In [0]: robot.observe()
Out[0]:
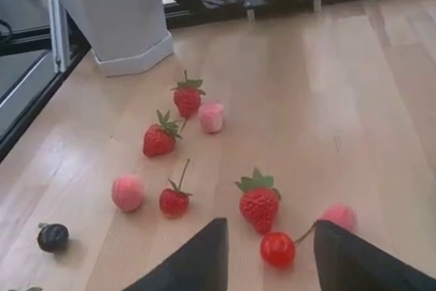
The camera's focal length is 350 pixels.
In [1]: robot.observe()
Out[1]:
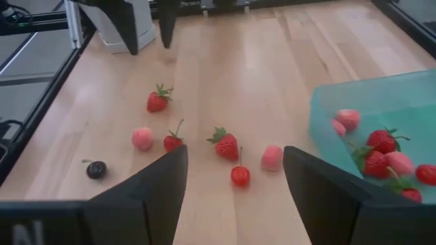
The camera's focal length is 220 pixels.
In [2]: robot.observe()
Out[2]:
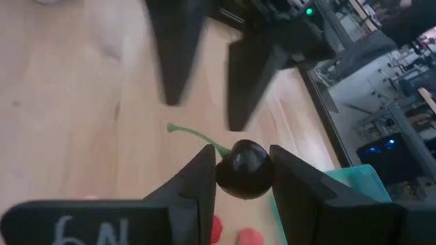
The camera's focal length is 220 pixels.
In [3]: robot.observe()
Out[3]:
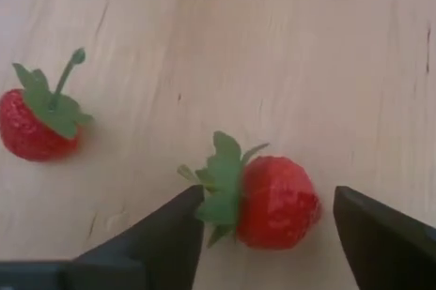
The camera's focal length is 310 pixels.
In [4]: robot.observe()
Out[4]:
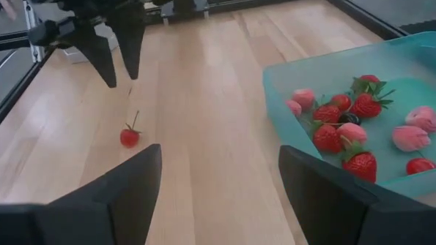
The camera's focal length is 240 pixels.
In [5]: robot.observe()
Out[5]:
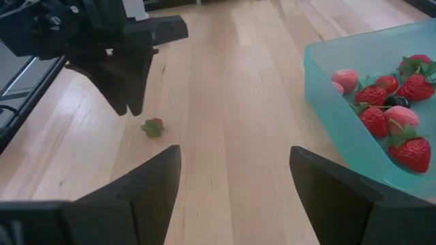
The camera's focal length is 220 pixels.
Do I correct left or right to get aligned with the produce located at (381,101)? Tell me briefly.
Pretty sure it's right.
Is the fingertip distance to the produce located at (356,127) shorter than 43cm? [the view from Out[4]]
yep
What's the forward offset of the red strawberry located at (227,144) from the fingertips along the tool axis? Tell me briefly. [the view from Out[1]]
Approximately 16.8cm.
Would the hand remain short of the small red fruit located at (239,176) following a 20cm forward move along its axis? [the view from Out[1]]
nope
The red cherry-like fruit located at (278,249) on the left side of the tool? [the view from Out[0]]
nope
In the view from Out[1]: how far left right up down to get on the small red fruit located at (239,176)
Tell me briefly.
Adjust 1.6cm to the right and 10.2cm down.
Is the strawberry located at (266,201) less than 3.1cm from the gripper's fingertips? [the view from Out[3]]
yep
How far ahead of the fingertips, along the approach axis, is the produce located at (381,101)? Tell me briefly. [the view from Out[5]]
15.4cm along the approach axis.
